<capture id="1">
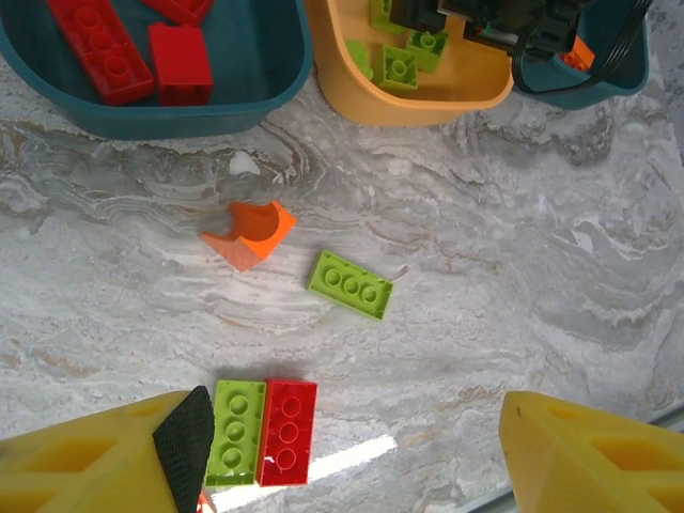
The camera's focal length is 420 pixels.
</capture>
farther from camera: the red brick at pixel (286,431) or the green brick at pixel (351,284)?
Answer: the green brick
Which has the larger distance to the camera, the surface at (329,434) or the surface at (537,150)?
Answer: the surface at (537,150)
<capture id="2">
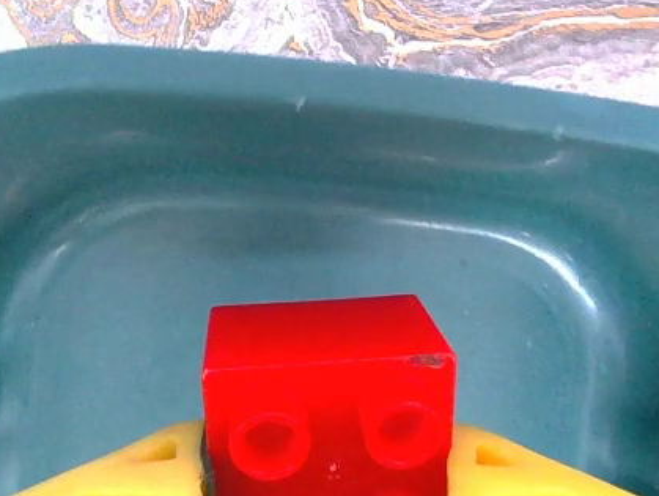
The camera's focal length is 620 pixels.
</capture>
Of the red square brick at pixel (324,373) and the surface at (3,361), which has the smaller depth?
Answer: the red square brick at pixel (324,373)
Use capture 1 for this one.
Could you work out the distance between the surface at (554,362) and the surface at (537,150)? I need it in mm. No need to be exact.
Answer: 215 millimeters
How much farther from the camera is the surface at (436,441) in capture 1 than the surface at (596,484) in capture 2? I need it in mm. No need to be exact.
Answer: 266 millimeters
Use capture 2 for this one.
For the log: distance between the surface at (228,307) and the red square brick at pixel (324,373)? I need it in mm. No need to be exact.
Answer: 23 millimeters
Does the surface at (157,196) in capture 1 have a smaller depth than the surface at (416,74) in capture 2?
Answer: no
